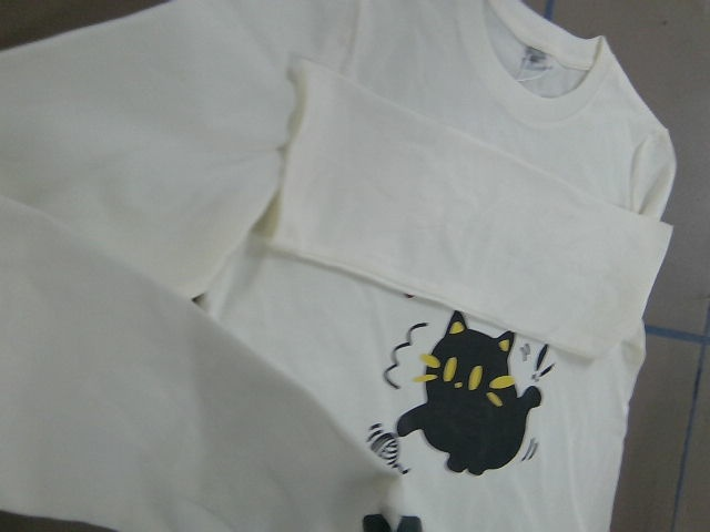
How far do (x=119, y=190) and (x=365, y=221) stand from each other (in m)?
0.156

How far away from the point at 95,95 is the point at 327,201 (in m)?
0.144

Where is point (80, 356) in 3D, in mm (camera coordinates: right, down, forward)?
(-115, 37, 216)

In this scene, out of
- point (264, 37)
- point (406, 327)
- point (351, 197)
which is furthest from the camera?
point (406, 327)

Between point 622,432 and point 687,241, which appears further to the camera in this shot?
point 687,241

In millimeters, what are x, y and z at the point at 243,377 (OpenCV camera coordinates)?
(-45, 43, 206)

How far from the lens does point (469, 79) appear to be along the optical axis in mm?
400

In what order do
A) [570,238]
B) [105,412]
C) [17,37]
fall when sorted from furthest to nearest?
1. [570,238]
2. [17,37]
3. [105,412]

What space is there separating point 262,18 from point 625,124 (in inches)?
15.53

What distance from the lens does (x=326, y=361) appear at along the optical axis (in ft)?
1.135

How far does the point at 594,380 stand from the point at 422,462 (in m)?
0.220

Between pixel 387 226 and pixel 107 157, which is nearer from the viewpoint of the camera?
pixel 107 157

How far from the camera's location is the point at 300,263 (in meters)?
0.329

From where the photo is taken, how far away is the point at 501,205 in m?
0.428

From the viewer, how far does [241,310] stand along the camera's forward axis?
310 millimetres

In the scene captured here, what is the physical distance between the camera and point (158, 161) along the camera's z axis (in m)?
0.278

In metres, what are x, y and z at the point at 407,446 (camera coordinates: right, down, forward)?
(0.039, 0.134, 0.389)

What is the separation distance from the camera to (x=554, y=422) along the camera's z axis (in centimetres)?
48.7

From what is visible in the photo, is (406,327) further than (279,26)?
Yes

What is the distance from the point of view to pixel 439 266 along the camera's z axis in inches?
15.51

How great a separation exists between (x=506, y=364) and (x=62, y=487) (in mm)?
341

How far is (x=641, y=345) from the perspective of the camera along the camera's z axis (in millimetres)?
537

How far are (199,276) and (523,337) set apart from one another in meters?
0.291
